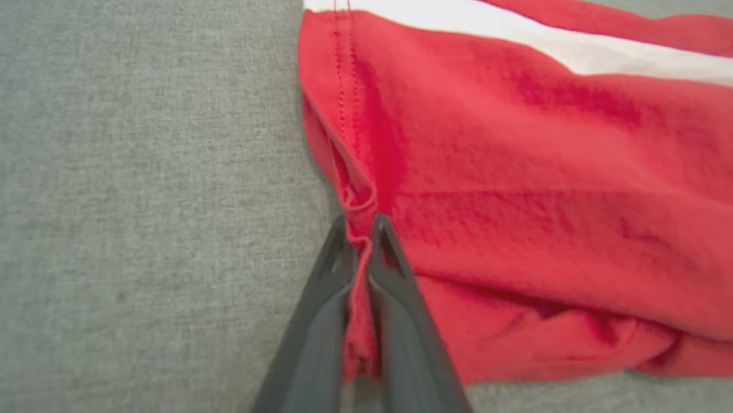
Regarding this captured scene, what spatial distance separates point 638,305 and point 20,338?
143 millimetres

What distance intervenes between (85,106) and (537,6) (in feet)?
0.593

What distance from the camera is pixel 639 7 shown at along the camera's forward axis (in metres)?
0.222

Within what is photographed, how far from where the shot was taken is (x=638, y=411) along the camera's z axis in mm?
92

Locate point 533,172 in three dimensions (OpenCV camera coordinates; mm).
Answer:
(44, -9, 97)

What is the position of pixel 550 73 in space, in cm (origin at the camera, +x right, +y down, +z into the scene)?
(6.2, -4.5, 12.4)

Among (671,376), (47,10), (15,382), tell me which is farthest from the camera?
(47,10)

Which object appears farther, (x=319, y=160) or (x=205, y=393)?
(x=319, y=160)

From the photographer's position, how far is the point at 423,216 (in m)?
0.096

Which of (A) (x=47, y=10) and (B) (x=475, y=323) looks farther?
(A) (x=47, y=10)

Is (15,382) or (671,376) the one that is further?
(671,376)

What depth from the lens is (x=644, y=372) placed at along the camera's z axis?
0.320 ft

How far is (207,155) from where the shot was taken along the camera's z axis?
0.105 m

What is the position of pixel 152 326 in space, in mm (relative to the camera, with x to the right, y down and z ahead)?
(-49, 28, 80)

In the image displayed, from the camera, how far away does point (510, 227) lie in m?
0.094

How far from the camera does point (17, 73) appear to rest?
0.108 m

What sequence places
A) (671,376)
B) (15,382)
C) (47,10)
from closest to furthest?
(15,382), (671,376), (47,10)

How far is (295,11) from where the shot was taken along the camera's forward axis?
150 mm

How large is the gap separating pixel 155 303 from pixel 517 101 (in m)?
0.122

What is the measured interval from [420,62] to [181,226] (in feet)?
0.286

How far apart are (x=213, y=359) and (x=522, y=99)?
0.393 ft

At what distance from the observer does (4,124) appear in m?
0.098

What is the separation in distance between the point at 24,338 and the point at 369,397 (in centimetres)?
7.8
